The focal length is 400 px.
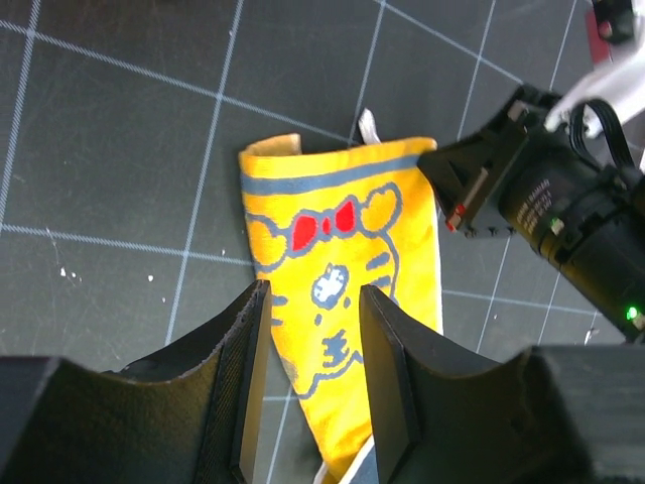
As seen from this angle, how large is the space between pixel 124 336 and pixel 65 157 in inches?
4.66

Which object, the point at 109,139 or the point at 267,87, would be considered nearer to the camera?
the point at 109,139

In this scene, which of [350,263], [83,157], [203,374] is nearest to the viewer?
[203,374]

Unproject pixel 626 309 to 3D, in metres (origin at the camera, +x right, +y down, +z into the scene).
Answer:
(0.142, 0.030, 0.184)

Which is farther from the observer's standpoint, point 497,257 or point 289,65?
point 497,257

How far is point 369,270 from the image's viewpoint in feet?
1.084

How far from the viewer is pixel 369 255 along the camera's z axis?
0.328 m

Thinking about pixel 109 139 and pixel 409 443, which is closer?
pixel 409 443

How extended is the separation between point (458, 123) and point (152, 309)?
297 mm

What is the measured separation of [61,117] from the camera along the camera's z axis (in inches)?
8.90

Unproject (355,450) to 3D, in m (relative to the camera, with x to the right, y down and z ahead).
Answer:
(0.028, 0.180, 0.344)

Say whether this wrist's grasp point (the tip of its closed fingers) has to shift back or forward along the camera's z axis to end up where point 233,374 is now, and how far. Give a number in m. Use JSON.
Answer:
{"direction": "back", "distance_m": 0.062}

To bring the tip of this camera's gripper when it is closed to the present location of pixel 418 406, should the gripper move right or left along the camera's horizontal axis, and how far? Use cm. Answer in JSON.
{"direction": "right", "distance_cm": 1.9}

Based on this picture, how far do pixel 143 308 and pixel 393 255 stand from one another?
19.8cm

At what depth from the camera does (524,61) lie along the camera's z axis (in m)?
0.381

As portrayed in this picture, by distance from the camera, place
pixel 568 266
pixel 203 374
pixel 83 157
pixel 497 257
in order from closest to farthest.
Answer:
pixel 203 374 < pixel 568 266 < pixel 83 157 < pixel 497 257

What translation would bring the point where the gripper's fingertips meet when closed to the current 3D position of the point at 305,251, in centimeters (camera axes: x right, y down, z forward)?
(-1.0, -1.3, 14.4)

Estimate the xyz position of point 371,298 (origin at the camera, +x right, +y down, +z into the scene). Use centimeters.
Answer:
(1.5, 1.7, 12.6)

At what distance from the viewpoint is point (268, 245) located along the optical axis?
0.280m

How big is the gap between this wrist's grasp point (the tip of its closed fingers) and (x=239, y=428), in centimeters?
6.4

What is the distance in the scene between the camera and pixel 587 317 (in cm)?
51.3

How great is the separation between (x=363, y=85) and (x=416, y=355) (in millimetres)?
272

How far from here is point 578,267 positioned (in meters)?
0.203

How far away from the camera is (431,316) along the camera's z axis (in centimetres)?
37.5

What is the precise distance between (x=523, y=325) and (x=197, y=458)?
467 millimetres

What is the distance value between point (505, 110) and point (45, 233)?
0.940ft

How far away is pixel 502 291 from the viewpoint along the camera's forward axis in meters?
0.426
